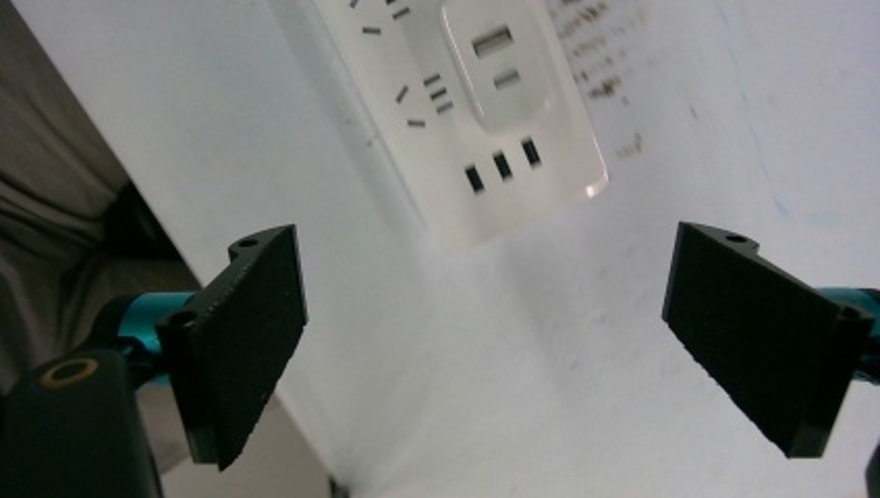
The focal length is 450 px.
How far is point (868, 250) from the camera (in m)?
0.25
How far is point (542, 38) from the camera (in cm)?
19.0
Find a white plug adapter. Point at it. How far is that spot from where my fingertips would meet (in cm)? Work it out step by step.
Where the fingertips would meet: at (474, 283), depth ≈ 11.2 cm
White plug adapter: at (457, 63), depth ≈ 19.3 cm
Forward = object depth - fingertip depth = 19.3 - 11.2 = 8.1 cm
Right of the fingertips ≈ -0.1 cm
Down from the fingertips ≈ -8.8 cm
Straight-line distance = sqrt(forward^2 + right^2 + down^2) = sqrt(8.1^2 + (-0.1)^2 + (-8.8)^2) = 12.0 cm
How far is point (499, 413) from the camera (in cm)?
27.6
